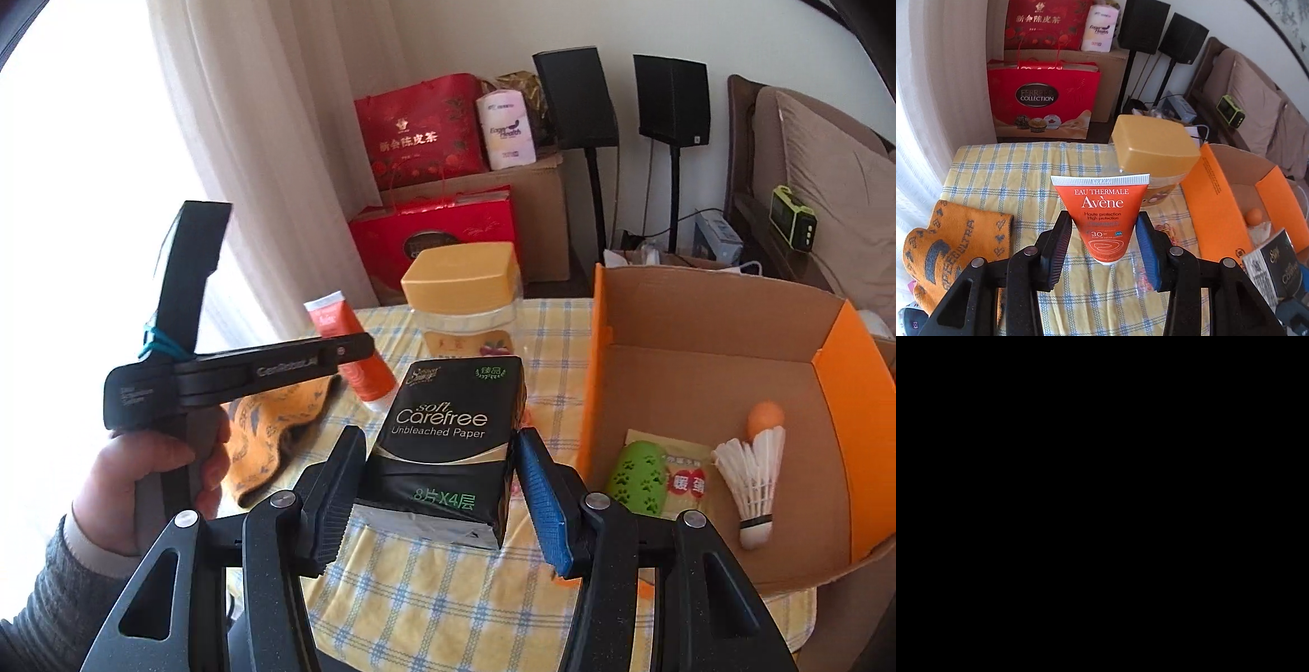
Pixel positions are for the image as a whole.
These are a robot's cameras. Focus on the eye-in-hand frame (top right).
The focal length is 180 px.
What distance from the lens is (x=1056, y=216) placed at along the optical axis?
231mm

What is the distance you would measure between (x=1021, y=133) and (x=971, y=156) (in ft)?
0.959

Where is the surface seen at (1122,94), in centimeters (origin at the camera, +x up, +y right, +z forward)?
(34.0, 9.2, 80.6)

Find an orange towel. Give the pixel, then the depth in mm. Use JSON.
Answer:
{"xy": [956, 245], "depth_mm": 151}

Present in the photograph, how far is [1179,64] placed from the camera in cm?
84.5

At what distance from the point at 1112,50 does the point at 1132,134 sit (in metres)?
0.529

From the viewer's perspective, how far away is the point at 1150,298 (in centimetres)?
17.9

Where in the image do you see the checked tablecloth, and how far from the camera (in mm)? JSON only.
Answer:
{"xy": [1000, 171], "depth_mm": 253}

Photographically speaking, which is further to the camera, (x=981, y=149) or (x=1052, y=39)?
(x=1052, y=39)

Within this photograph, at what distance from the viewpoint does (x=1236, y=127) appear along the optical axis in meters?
0.616

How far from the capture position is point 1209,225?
0.225 metres

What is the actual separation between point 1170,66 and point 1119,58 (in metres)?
0.422

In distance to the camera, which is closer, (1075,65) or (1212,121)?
(1075,65)

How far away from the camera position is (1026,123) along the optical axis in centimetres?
51.0

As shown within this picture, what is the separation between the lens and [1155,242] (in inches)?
3.34

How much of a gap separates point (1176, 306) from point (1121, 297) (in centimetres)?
16.6

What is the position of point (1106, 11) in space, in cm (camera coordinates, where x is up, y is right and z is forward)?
(47.4, 1.2, 40.7)

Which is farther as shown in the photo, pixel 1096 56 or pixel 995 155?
pixel 1096 56

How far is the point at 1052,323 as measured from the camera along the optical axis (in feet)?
0.461
